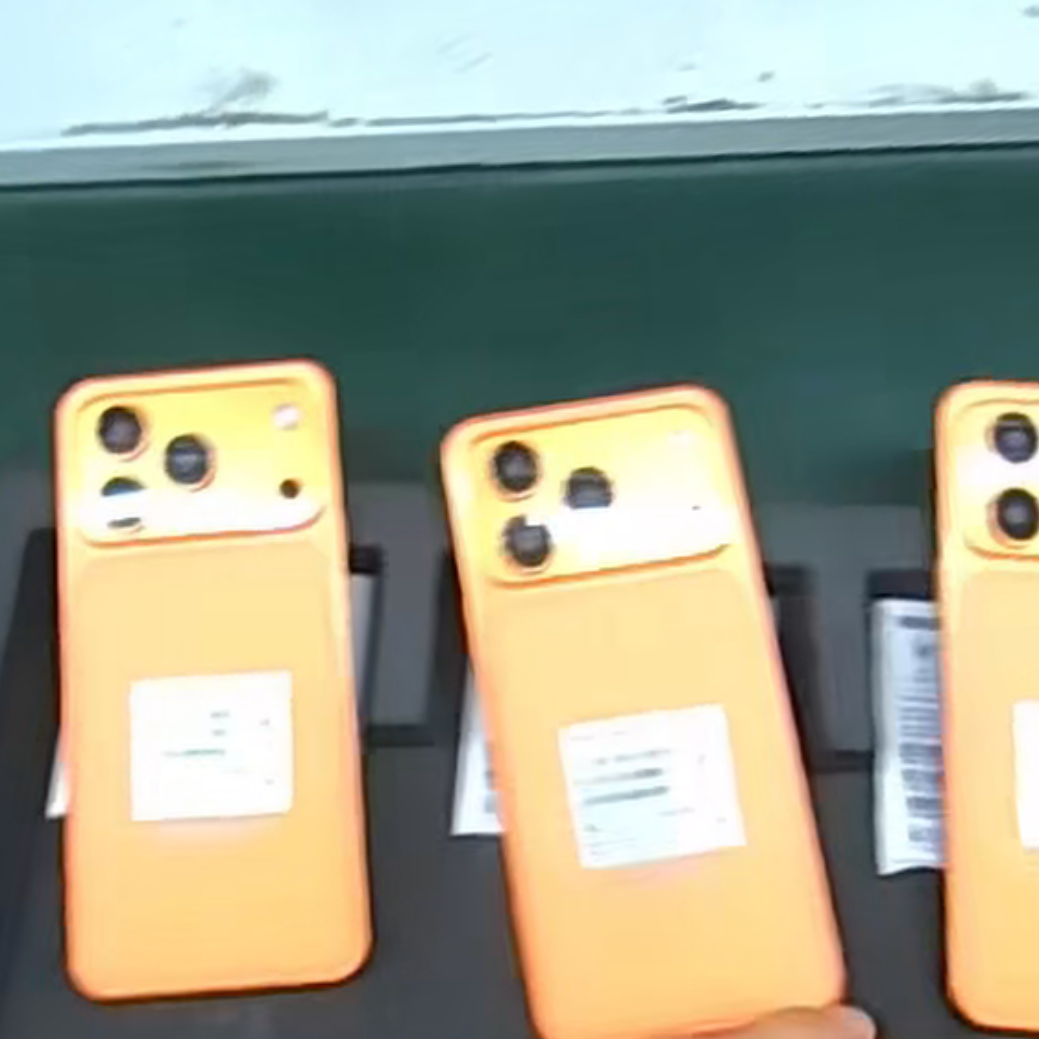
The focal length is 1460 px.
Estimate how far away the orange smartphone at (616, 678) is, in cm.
37.9
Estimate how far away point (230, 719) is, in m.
0.387
